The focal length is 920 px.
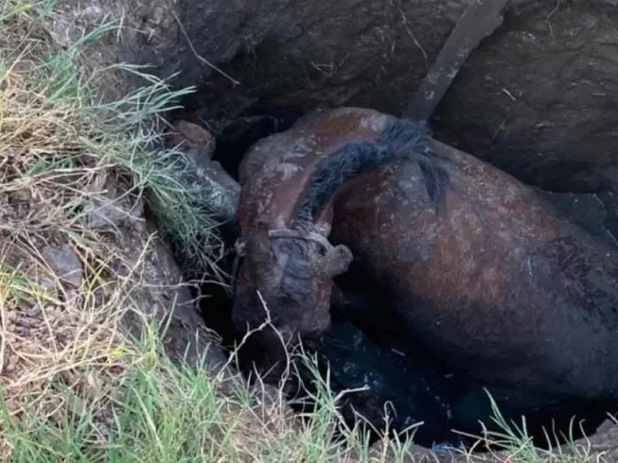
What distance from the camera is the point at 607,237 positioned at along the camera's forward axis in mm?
3772

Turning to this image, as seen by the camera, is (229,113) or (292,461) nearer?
(292,461)

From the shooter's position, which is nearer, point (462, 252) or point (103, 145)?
point (103, 145)

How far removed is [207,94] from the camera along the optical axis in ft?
10.6

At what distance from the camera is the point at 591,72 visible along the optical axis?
3.38m

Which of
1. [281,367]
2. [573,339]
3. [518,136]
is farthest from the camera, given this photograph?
[518,136]

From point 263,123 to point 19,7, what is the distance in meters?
1.34

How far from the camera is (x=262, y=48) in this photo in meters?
3.27

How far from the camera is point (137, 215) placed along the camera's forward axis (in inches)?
89.2

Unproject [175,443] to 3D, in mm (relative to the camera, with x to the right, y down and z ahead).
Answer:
(-263, 419, 1822)

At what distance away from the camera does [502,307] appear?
3032mm

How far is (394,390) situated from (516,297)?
0.73 meters

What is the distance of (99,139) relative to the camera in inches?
88.0

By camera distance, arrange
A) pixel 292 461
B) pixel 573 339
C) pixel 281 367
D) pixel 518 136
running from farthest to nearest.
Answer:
pixel 518 136
pixel 573 339
pixel 281 367
pixel 292 461

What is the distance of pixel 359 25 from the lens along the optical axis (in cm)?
333

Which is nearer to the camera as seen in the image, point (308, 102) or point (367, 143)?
point (367, 143)

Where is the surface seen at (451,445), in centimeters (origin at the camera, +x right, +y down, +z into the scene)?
(51, 76, 327)

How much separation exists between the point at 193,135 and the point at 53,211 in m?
0.90

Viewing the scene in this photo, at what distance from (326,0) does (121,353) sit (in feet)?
5.59

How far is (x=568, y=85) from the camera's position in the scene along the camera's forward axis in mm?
3473

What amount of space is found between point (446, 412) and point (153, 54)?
178 centimetres

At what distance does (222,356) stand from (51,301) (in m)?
0.59

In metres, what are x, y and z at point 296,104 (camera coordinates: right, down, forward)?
(-0.05, -0.49, 3.54)
